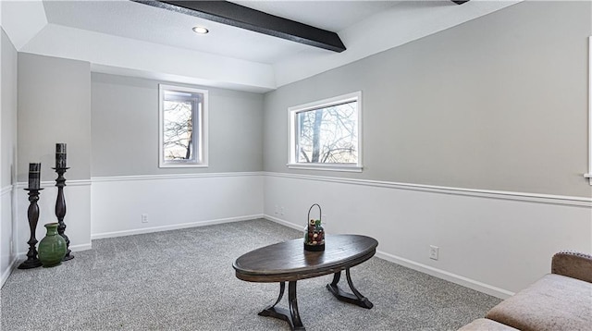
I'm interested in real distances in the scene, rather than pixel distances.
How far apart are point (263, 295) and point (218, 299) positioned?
1.18 ft

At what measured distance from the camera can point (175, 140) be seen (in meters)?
5.27

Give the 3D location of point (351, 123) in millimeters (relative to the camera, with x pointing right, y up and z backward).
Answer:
(719, 550, -4250)

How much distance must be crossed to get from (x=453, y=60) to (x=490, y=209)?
1.37 metres

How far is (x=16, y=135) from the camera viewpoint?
354 cm

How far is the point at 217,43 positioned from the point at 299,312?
354 centimetres

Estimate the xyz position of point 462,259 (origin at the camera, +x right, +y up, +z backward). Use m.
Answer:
(1.48, -0.84, -2.91)

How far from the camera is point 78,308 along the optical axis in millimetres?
2465

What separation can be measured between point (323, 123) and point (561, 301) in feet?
11.8

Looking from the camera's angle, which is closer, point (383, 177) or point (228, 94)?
point (383, 177)

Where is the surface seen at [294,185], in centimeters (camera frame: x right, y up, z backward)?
(-2, -32, -518)

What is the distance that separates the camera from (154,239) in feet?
14.8

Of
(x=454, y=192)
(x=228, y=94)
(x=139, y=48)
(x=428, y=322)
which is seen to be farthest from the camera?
(x=228, y=94)

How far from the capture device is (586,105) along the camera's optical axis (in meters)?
2.19

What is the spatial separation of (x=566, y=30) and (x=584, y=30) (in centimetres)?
10

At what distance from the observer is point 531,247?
248 cm

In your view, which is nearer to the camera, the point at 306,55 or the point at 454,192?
the point at 454,192

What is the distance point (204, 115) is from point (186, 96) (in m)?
0.41

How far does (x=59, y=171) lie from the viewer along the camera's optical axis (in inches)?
142

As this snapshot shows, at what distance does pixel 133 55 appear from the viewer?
4258 millimetres

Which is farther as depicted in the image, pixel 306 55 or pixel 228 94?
pixel 228 94

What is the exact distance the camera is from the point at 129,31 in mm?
3959

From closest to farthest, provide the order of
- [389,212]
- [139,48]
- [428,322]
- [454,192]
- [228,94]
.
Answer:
[428,322] < [454,192] < [389,212] < [139,48] < [228,94]
